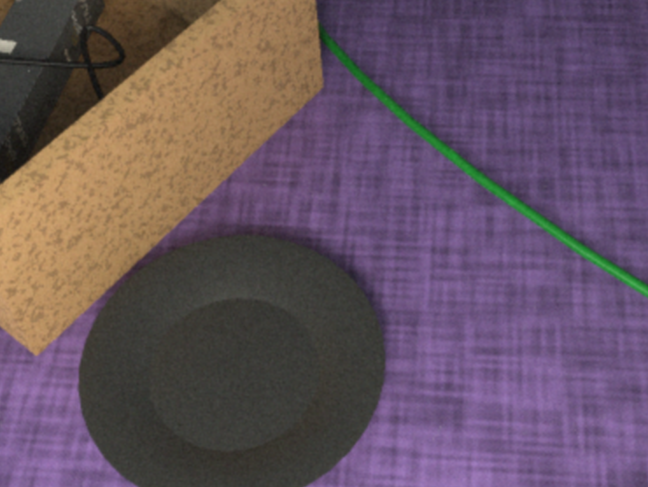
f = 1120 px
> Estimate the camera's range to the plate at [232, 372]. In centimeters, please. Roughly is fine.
63
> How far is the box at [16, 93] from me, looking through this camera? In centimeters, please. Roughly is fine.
72
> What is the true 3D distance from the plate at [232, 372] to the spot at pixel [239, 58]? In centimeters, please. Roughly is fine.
18
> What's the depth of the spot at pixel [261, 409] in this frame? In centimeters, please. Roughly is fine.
62
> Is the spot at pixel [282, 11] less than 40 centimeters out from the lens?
No
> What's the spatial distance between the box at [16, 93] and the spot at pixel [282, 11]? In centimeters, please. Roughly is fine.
18
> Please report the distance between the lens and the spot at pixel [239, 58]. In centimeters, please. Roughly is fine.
66
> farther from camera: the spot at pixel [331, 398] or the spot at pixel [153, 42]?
spot at pixel [153, 42]
